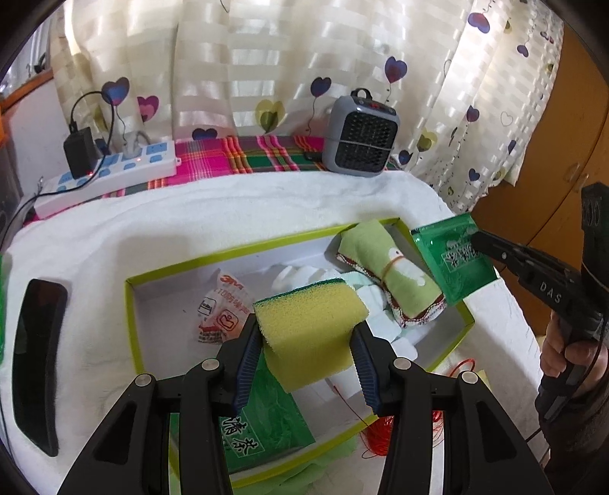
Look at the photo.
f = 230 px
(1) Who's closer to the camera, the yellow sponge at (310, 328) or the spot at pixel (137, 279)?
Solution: the yellow sponge at (310, 328)
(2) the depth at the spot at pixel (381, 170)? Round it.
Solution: 37cm
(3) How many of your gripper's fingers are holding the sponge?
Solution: Two fingers are holding the sponge.
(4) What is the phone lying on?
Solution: A white cloth.
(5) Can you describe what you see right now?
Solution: My gripper is holding a yellow sponge over a shallow white box with a green rim that contains a rolled green cloth and packets, while another handheld gripper on the right holds a green packet.
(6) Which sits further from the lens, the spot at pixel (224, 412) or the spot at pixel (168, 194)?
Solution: the spot at pixel (168, 194)
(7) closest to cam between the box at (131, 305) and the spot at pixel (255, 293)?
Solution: the box at (131, 305)
